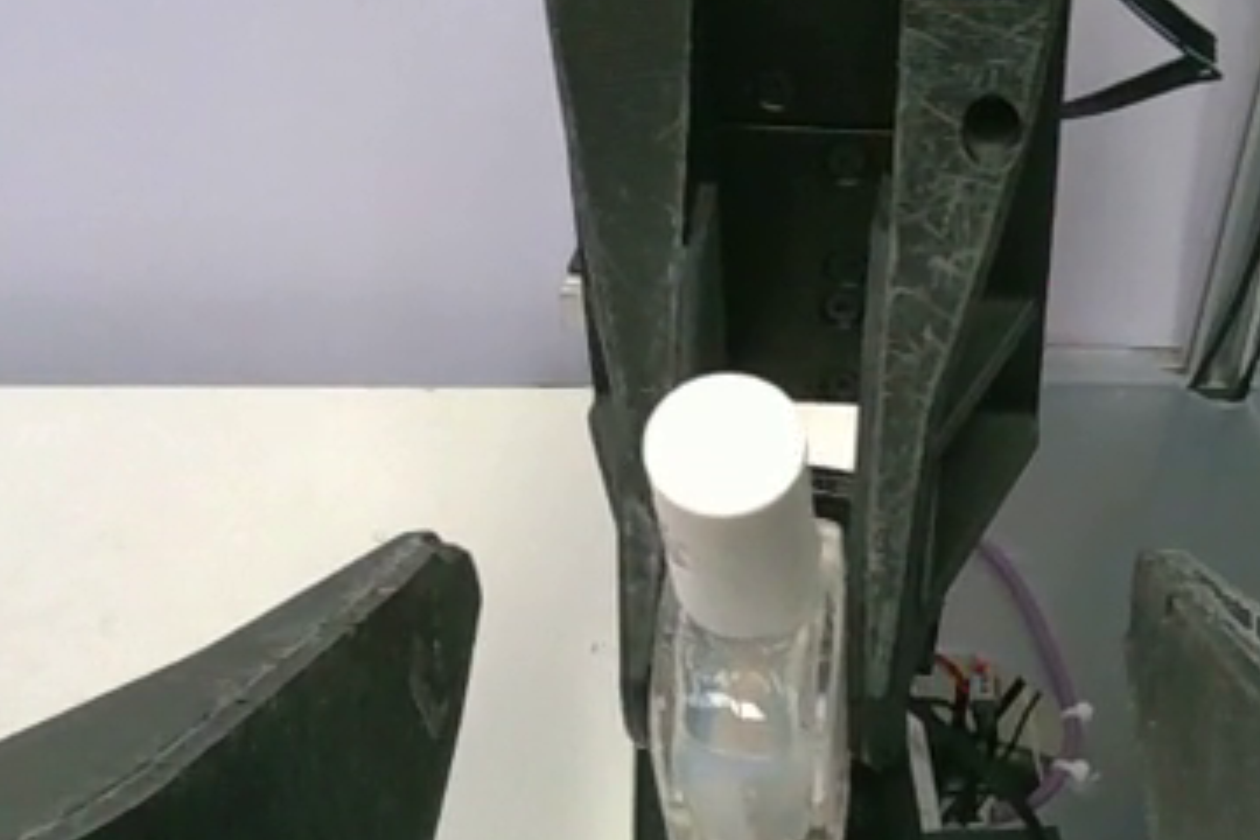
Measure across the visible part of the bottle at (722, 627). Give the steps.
Real span ≈ 2.0 cm
Edge pixels: (658, 629), (840, 626)
Apparent span = √((840 - 658)² + (629 - 626)²) = 182 px
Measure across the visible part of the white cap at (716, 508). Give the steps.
Real span ≈ 1.5 cm
Edge pixels: (659, 515), (809, 498)
Apparent span = √((809 - 659)² + (515 - 498)²) = 151 px
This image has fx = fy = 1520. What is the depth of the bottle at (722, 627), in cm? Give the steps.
Depth = focal length · real span / apparent span = 1520 · 2.0 / 182 = 16.7 cm
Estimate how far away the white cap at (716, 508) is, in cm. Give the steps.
Depth = focal length · real span / apparent span = 1520 · 1.5 / 151 = 15.1 cm
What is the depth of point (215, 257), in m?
0.814
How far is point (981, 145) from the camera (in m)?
0.197
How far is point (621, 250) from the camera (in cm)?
19.8
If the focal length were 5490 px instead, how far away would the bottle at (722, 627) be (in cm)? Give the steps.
Depth = focal length · real span / apparent span = 5490 · 2.0 / 182 = 60.3 cm
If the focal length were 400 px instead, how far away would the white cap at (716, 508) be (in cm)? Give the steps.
Depth = focal length · real span / apparent span = 400 · 1.5 / 151 = 4.0 cm
